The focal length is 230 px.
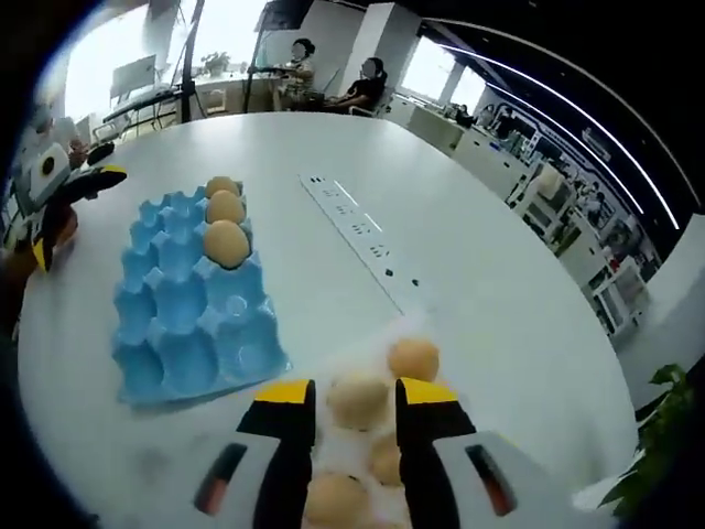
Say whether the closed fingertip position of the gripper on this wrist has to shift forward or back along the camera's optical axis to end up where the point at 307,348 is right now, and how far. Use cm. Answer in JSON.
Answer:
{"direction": "forward", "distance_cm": 5.5}

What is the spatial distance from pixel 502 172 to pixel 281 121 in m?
2.123

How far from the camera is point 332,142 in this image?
0.487 meters

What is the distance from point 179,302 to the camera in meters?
0.144

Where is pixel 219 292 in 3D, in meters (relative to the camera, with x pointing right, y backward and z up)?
(-0.109, -0.163, -0.015)

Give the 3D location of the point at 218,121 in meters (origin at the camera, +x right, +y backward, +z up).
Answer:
(-0.385, -0.465, 0.428)

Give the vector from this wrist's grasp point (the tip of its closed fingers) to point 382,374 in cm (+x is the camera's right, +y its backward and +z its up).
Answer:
(0.8, -2.6, -1.6)

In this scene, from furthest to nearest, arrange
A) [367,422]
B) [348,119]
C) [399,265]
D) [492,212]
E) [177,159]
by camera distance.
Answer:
[348,119] → [492,212] → [177,159] → [399,265] → [367,422]

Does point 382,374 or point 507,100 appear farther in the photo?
point 507,100

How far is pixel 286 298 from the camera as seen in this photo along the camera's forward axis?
0.679ft

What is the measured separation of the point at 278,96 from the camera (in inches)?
62.18

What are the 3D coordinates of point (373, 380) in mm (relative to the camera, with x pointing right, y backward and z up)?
(12, -136, -68)

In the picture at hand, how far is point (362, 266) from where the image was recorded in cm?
25.9

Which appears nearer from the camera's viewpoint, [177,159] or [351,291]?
[351,291]

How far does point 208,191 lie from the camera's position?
213mm

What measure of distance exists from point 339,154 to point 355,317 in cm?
37.6

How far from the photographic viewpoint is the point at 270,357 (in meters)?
0.144

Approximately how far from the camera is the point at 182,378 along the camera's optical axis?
0.113m

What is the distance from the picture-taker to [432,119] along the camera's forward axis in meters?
2.303

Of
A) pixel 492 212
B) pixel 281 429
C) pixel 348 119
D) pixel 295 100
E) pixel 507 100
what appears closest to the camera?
pixel 281 429

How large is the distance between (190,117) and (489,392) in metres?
1.144

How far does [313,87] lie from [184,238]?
2.569 metres

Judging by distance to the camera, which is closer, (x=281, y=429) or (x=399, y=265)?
(x=281, y=429)

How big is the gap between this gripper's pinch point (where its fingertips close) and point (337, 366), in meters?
0.033

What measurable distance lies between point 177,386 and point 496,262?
452 mm

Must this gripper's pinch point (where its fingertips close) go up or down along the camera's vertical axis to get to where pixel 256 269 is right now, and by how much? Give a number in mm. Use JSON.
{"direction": "up", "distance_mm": 59}

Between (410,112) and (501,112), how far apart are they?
3.622m
